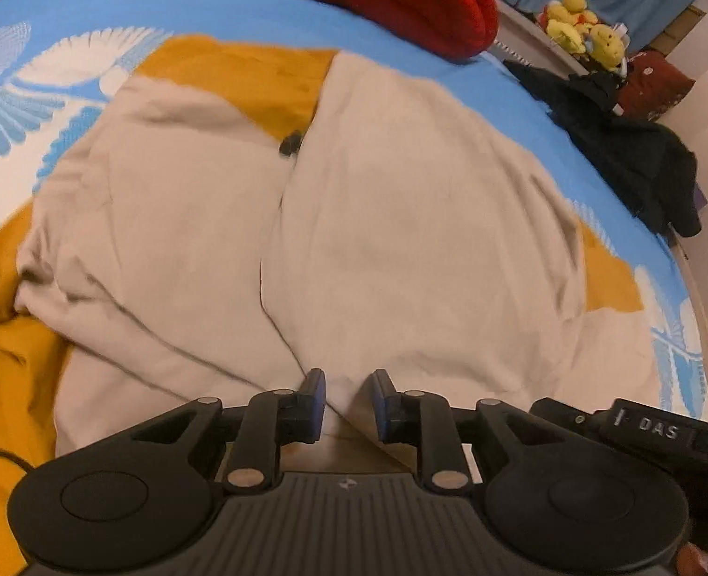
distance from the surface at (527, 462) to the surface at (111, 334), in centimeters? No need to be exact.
16 cm
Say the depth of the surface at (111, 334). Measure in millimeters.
122 mm
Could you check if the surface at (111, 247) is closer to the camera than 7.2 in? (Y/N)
Y
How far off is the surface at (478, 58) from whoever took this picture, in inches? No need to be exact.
24 in
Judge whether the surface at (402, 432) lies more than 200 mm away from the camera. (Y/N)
N
